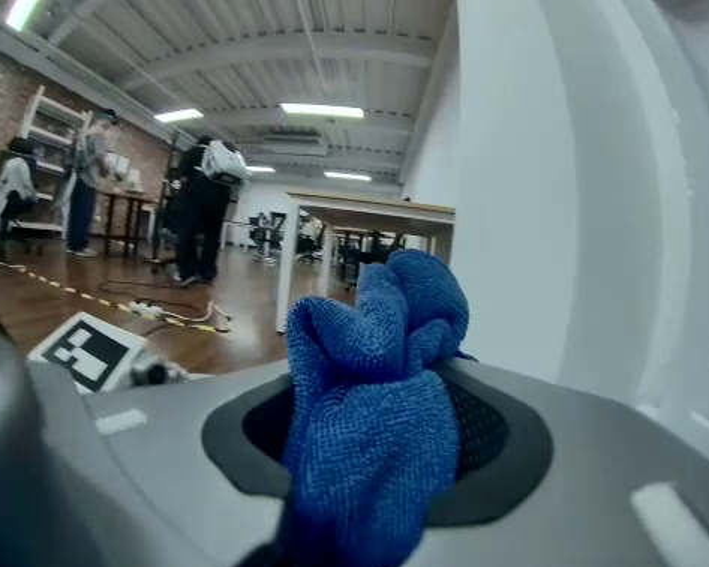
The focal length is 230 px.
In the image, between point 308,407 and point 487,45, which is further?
point 487,45

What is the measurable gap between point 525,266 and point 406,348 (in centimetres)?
36.0

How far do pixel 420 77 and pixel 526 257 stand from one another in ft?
10.268

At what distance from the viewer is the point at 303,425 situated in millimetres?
80

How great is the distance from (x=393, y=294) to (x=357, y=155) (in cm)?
445.1

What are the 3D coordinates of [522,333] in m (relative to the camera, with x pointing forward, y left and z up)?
(0.322, -0.276, -0.093)

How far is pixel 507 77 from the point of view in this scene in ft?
1.030

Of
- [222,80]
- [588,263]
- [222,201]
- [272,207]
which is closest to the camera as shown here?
[588,263]

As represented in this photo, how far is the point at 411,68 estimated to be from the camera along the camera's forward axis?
1.947m

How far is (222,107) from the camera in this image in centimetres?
316.4

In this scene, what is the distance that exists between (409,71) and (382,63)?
35.5cm

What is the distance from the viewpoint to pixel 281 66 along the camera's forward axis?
2.175 meters

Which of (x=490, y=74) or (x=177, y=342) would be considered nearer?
(x=490, y=74)

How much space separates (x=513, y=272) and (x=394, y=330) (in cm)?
39.4

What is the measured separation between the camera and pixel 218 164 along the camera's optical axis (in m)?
1.534

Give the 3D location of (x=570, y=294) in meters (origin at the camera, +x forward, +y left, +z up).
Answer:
(0.218, -0.273, -0.025)

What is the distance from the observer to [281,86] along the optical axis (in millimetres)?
2591

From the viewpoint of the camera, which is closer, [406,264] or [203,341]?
[406,264]

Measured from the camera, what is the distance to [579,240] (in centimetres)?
20.3

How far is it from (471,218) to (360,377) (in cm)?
62.6

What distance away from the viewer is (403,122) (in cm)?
306.8

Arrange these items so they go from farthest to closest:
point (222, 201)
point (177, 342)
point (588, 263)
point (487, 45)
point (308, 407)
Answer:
point (222, 201)
point (177, 342)
point (487, 45)
point (588, 263)
point (308, 407)

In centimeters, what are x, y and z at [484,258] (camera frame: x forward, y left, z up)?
(48.1, -30.7, 5.2)
